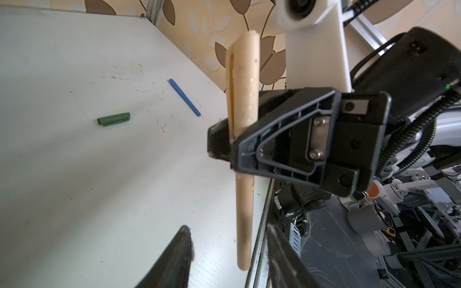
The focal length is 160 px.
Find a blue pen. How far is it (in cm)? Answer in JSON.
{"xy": [172, 81], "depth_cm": 48.3}
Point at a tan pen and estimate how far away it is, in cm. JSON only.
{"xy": [237, 97], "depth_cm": 8.1}
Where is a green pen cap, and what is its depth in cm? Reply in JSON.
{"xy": [109, 120], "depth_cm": 31.1}
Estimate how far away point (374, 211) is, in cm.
58.0
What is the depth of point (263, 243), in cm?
37.0
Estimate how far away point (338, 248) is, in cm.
50.7
